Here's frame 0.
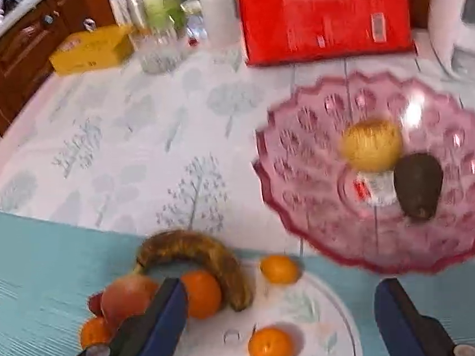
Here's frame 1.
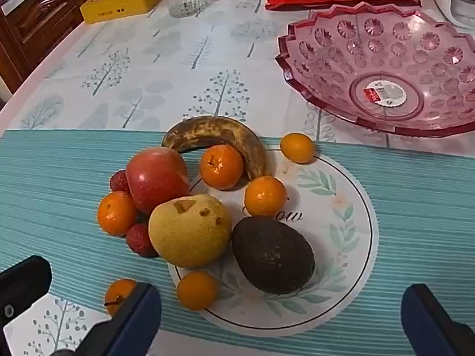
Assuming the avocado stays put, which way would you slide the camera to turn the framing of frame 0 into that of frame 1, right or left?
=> right
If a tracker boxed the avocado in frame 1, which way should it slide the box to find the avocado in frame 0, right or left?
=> right
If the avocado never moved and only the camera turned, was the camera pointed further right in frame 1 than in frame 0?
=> yes
